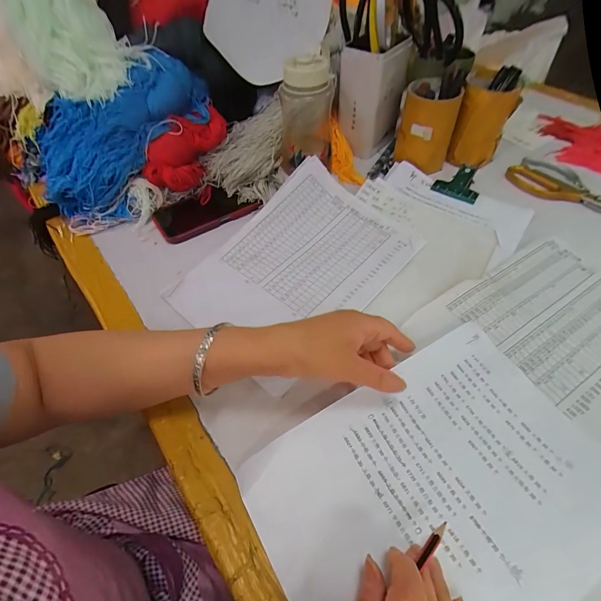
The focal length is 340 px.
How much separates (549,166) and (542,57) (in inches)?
30.23

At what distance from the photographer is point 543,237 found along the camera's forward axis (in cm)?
47.5

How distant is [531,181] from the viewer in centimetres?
55.3

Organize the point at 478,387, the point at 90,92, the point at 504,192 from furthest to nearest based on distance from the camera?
the point at 504,192, the point at 90,92, the point at 478,387

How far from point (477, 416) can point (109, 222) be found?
550 mm

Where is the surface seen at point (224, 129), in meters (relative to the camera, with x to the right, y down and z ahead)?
(-0.122, -0.276, 0.552)

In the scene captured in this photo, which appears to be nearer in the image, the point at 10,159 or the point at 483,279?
the point at 483,279

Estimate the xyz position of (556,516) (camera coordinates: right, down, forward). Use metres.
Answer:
(0.212, 0.179, 0.284)

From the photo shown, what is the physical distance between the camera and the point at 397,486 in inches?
11.94

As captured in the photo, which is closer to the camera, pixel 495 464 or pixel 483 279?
pixel 495 464

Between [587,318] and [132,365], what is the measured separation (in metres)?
0.494

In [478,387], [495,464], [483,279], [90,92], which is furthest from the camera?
[90,92]

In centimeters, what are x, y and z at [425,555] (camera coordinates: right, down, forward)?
(9.2, 18.7, 25.2)

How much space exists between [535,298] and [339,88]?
430 mm

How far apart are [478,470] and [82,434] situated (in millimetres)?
1019

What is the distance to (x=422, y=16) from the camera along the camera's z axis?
0.484 m

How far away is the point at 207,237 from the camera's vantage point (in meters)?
0.510

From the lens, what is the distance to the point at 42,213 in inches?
21.38

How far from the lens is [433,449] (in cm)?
32.0

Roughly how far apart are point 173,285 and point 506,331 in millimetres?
407

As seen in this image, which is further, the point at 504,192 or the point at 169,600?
the point at 504,192

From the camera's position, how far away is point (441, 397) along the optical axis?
1.134 feet

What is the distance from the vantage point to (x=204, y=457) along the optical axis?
12.68 inches
